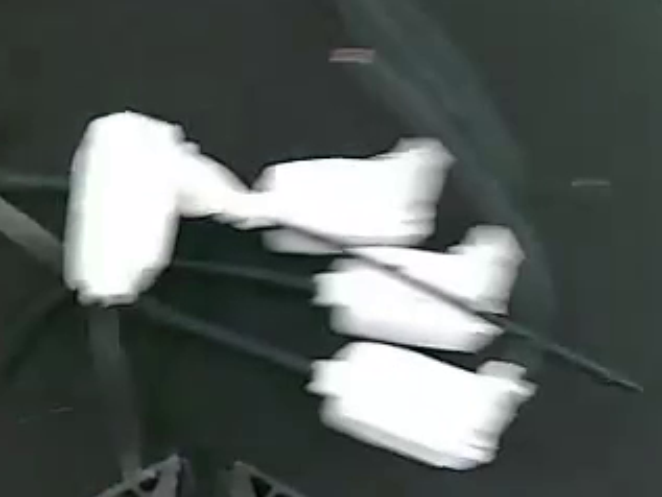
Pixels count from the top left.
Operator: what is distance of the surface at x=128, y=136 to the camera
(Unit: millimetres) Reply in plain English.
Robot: Depth: 288 mm.
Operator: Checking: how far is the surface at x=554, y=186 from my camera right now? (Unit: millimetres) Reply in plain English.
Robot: Depth: 397 mm.
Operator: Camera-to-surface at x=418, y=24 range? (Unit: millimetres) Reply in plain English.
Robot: The surface at x=418, y=24 sits about 395 mm away.
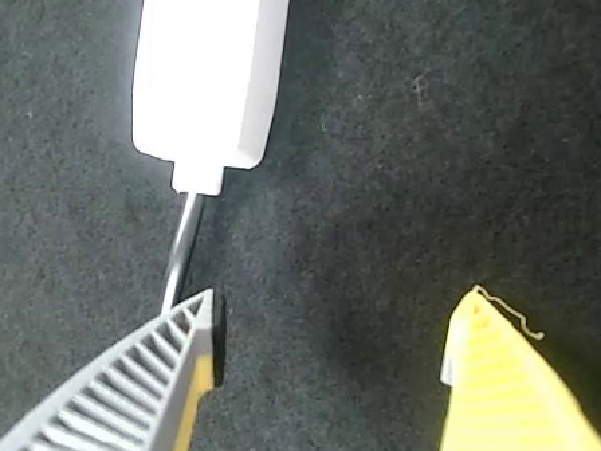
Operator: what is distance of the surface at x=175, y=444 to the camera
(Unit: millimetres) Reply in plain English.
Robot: Depth: 96 mm.
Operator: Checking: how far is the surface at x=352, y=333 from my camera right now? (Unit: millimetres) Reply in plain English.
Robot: Depth: 141 mm.
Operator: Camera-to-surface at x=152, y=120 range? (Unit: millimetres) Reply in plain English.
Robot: The surface at x=152, y=120 sits about 139 mm away.
